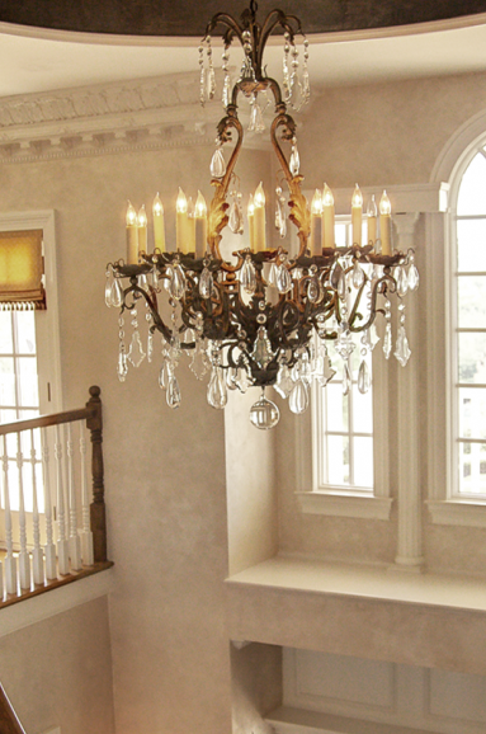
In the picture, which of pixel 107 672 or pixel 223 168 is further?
pixel 107 672

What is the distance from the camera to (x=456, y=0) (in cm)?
454

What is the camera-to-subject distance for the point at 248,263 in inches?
116

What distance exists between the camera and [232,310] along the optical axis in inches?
117

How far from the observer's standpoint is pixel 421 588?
6.20m

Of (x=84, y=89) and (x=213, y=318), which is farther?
(x=84, y=89)

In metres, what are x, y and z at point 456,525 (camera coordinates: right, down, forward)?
(1.25, 0.93, 6.42)

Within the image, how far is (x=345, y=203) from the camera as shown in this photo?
660 centimetres

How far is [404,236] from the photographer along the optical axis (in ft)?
21.2

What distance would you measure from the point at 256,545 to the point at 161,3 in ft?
11.3

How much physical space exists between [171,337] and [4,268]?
14.4ft

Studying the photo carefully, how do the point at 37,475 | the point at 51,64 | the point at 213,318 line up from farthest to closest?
the point at 37,475
the point at 51,64
the point at 213,318

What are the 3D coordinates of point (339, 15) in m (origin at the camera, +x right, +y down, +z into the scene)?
(0.40, -1.44, 4.61)

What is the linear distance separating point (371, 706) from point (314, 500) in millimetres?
1301

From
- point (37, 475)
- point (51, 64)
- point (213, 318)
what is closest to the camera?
point (213, 318)

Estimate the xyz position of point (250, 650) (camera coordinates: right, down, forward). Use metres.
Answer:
(0.05, 1.76, 6.73)

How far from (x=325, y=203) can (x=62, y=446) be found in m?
3.96

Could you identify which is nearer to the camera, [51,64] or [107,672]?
[51,64]

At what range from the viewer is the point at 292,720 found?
6785mm

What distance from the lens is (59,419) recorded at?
6.56 metres

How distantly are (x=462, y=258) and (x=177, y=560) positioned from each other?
2493mm

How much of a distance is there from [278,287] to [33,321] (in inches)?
177

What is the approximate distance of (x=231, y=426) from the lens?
6506 millimetres
